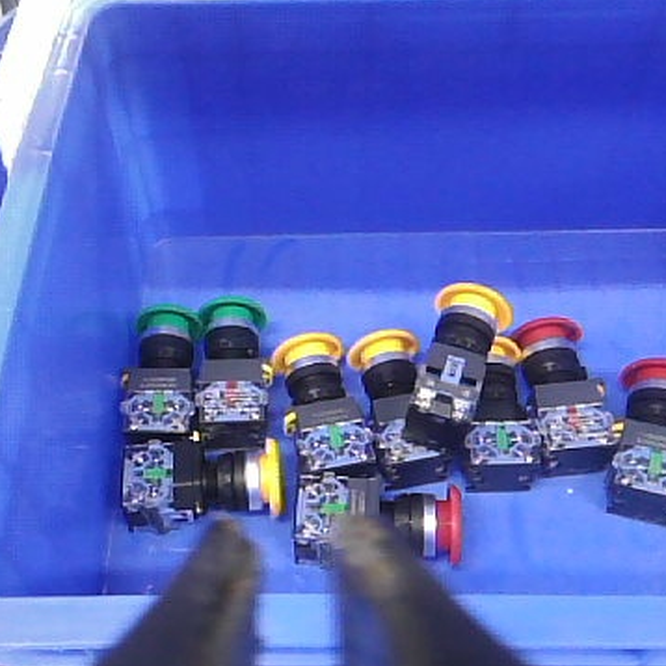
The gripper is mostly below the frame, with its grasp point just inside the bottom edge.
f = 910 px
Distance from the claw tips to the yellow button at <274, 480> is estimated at 30.6 cm.
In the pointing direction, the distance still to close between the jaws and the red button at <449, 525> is 26.1 cm.
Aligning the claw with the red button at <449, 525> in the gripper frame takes 7.4 cm to the right and 13.5 cm down.
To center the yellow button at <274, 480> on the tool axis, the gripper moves 0.4 cm to the left and 12.3 cm down.
